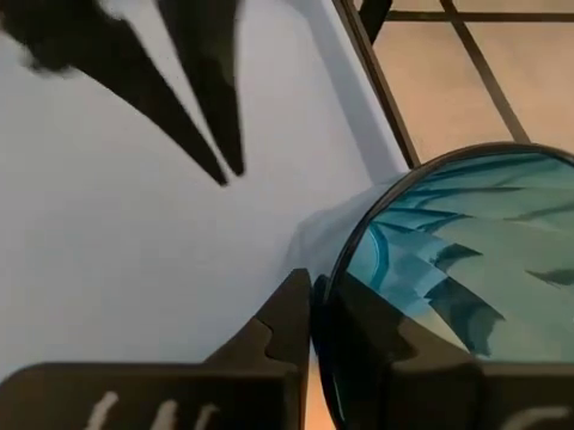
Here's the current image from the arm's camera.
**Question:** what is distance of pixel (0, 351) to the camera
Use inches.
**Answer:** 7.7in

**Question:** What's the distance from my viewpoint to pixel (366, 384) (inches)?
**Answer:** 2.7in

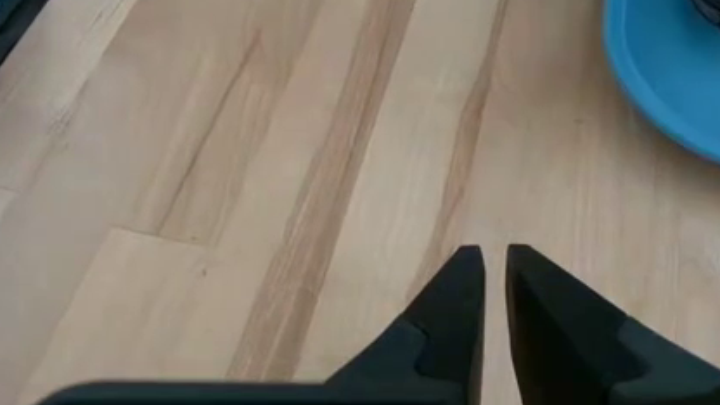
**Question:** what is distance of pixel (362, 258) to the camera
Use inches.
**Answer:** 8.8in

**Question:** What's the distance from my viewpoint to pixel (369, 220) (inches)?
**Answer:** 9.1in

